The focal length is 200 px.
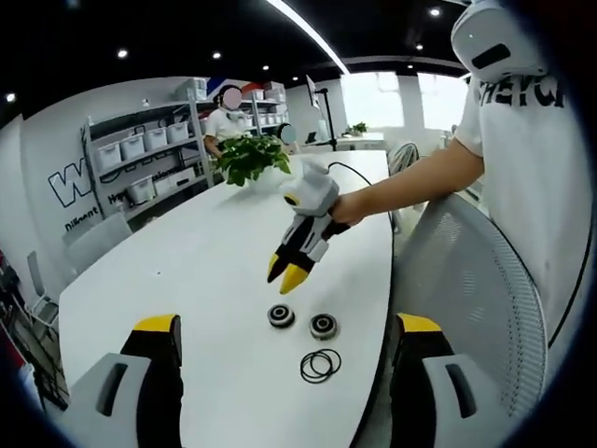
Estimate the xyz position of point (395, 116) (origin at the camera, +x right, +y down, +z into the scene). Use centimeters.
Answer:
(274.0, -308.5, 429.4)

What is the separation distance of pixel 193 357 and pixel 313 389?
201 mm

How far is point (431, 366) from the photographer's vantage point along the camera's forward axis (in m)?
0.05

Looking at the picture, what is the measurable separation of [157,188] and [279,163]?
1990 millimetres

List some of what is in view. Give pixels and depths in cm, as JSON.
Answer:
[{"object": "leafy plant", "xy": [252, 154], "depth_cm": 84.7}]

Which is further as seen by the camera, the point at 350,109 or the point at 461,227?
the point at 350,109

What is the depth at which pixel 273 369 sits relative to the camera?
0.752 ft

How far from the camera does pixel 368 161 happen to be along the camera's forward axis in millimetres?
1303

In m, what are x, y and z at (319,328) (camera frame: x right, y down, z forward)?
(0.036, 0.148, 0.266)

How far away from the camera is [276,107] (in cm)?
413.0

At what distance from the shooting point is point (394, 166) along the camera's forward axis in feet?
3.51

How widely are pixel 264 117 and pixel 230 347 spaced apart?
4138 mm

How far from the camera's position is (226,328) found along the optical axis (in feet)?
1.00

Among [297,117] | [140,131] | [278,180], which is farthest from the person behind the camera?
[297,117]

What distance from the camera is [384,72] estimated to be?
375.6 centimetres

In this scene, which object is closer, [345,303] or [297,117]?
[345,303]

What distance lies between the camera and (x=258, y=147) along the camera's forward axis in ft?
2.86

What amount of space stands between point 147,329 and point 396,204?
36.5 centimetres
